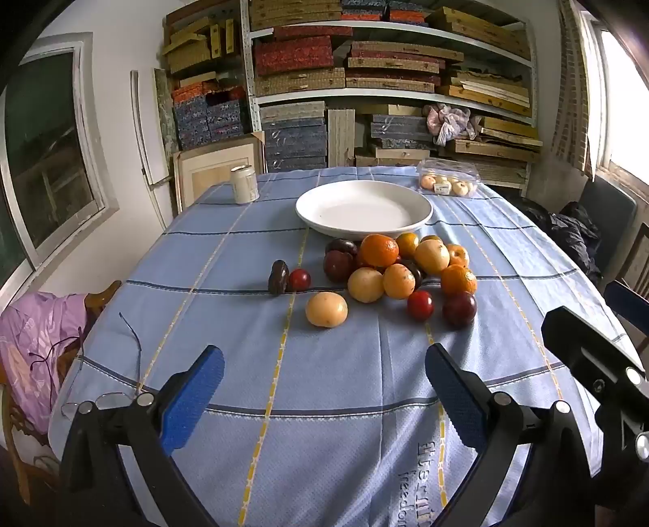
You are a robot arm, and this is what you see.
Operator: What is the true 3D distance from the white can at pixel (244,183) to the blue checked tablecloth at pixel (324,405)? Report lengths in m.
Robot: 0.511
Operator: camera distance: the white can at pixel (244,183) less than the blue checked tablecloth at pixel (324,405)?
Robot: no
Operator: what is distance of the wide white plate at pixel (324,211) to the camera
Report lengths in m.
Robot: 0.483
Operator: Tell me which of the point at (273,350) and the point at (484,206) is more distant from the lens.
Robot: point at (484,206)
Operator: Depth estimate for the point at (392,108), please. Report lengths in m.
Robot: 1.198
